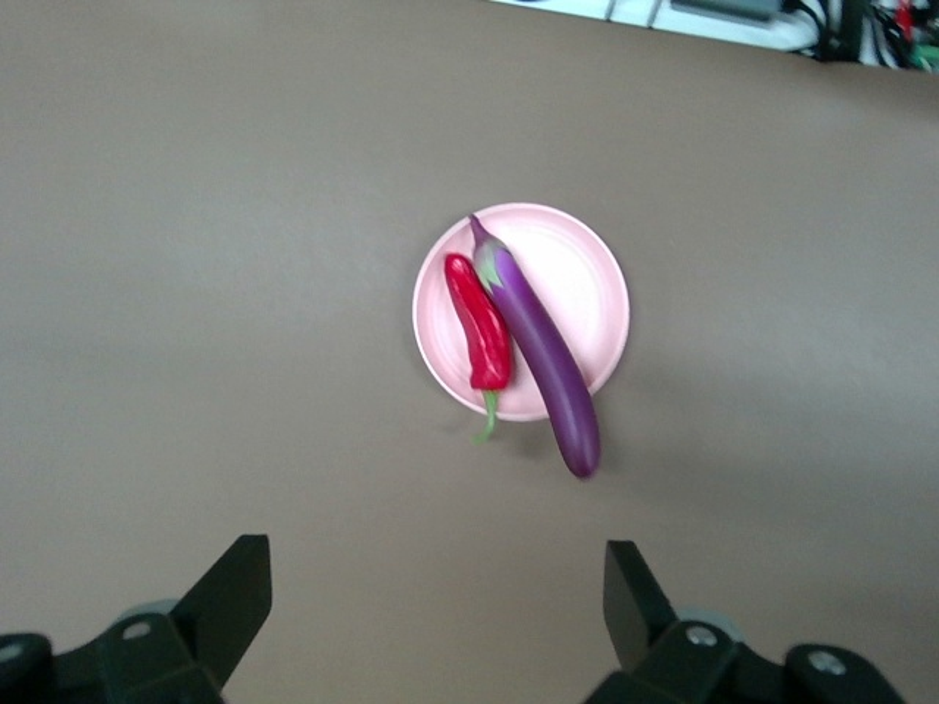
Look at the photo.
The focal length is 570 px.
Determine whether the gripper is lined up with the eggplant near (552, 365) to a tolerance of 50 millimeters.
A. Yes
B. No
B
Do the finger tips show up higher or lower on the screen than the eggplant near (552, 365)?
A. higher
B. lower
B
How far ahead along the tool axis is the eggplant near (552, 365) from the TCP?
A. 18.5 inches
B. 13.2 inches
B
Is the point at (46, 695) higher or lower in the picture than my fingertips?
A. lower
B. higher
A
